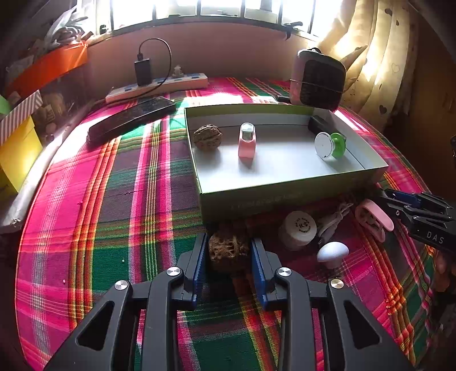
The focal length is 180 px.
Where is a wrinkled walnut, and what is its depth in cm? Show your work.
Pixel: (208, 137)
Endpoints: (196, 146), (219, 129)
Size in pixels = sqrt((219 - 196)**2 + (146 - 129)**2) = 29 px
Physical size ~ 3.1 cm
Distance = focal length * physical size / size in pixels = 180 * 3.1 / 29 = 19.2 cm
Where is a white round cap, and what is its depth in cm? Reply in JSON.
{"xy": [323, 143], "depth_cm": 19.2}
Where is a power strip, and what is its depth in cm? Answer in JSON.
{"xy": [190, 81], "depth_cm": 34.5}
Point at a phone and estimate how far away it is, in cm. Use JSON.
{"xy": [152, 110], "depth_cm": 25.0}
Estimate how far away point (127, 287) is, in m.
0.06
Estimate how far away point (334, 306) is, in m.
0.05
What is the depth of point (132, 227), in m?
0.13
